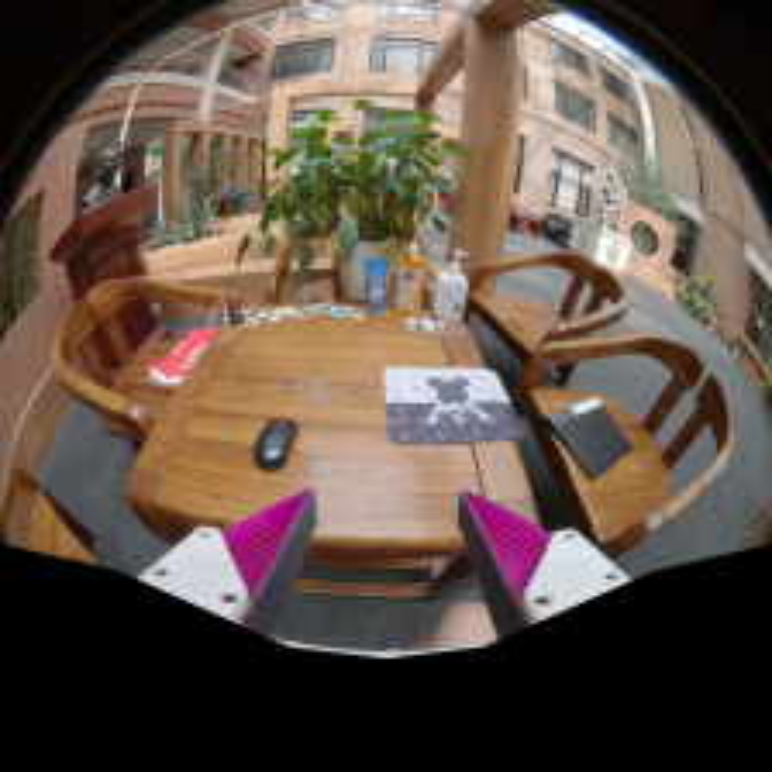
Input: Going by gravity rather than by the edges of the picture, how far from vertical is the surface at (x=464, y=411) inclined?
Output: 88 degrees
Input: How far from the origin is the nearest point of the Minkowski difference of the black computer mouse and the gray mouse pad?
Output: 5.8 in
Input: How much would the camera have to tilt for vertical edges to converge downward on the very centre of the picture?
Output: 49 degrees
